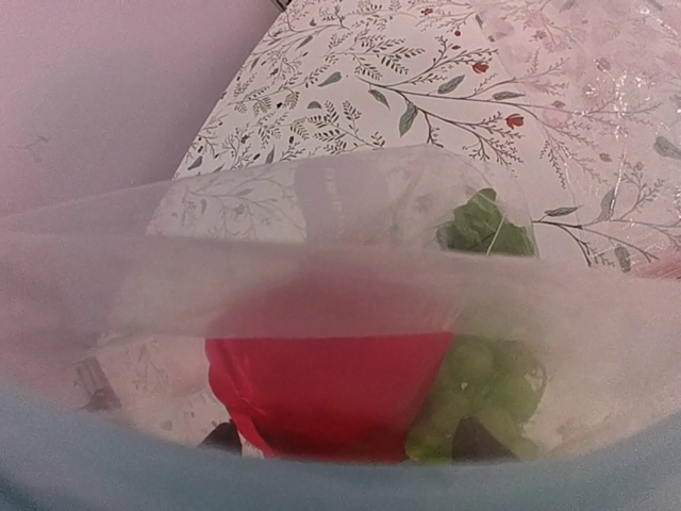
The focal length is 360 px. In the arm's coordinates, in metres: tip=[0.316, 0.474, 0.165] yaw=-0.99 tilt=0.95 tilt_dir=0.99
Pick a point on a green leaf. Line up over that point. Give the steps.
Green leaf: at (410, 114)
Spot straight below the gripper: (461, 409)
Error right in the picture ≈ -0.008 m
Error up in the picture ≈ 0.252 m
Picture right, in the arm's axes = (cos(yaw), sin(yaw)) = (cos(-0.99), sin(-0.99)) = (0.549, -0.836)
Picture up, in the arm's axes = (-sin(yaw), cos(yaw)) = (0.836, 0.549)
Move = error right * picture right + error up * picture up = -0.008 * (0.549, -0.836) + 0.252 * (0.836, 0.549) = (0.206, 0.145) m
New position = tip + move = (0.316, 0.474) + (0.206, 0.145) = (0.522, 0.619) m
Length of the move = sqrt(0.206^2 + 0.145^2) = 0.252 m
Lined up before the move (within 0.02 m)? 0.252 >= 0.02, so no
